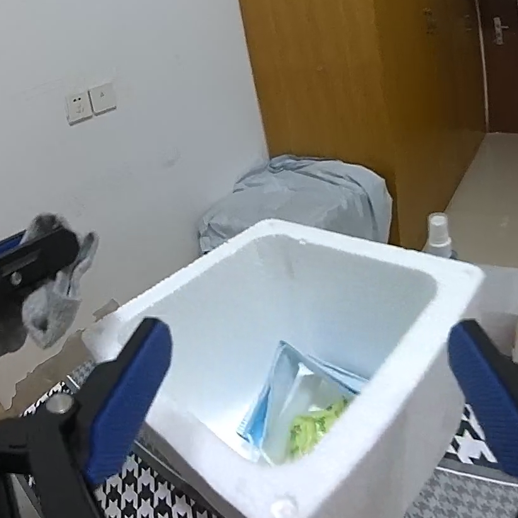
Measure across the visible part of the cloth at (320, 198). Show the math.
True span: about 66.0 cm
Opposite edges: (214, 205), (389, 195)
Apparent span = sqrt((389 - 214)^2 + (205 - 195)^2) = 175 px
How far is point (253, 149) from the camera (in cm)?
163.9
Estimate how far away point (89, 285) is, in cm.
105.7
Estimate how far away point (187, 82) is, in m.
1.287
